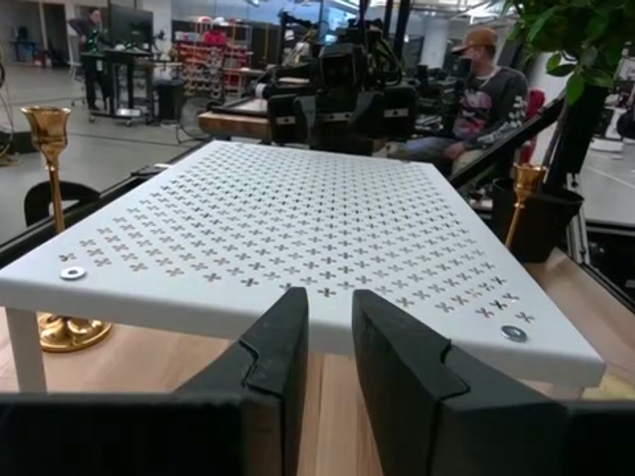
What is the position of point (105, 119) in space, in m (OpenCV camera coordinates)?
(-2.778, -1.548, 5.454)

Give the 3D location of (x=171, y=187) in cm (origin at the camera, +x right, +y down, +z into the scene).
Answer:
(-9.8, -3.4, 28.1)

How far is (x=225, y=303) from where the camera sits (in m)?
0.16

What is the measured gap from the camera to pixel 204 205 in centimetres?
25.5

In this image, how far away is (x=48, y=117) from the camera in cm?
30.5

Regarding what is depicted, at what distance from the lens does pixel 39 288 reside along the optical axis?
0.517 feet

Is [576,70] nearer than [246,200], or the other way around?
[246,200]

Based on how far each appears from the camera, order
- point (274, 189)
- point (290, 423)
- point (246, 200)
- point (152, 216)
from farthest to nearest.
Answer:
point (274, 189) > point (246, 200) > point (152, 216) > point (290, 423)

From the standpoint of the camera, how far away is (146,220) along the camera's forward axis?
224mm

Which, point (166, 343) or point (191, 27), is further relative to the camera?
point (191, 27)

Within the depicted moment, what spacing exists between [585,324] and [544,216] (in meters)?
0.20

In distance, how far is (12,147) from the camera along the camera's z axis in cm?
401.5

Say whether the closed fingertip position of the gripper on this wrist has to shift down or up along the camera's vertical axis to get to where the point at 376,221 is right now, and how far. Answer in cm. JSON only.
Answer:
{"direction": "up", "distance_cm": 3.0}

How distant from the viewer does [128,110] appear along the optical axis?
5.32m

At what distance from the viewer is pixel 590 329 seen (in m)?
0.46

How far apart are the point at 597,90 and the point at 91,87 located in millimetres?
5755

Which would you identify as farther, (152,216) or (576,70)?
(576,70)

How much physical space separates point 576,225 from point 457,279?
0.59m

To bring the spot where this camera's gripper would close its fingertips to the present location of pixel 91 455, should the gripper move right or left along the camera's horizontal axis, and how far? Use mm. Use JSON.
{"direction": "left", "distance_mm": 24}

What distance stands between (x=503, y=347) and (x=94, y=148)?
189.99 inches

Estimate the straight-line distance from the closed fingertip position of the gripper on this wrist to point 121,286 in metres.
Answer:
0.10

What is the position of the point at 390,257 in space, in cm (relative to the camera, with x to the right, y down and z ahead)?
(3.5, 0.9, 21.0)

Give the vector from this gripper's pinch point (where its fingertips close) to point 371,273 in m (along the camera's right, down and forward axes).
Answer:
(0.019, -0.004, 0.085)

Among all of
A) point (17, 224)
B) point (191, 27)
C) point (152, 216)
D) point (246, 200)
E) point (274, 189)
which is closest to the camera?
point (152, 216)

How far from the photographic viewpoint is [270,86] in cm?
56.7

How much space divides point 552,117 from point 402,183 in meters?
0.49

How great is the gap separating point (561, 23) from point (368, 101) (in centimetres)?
25.2
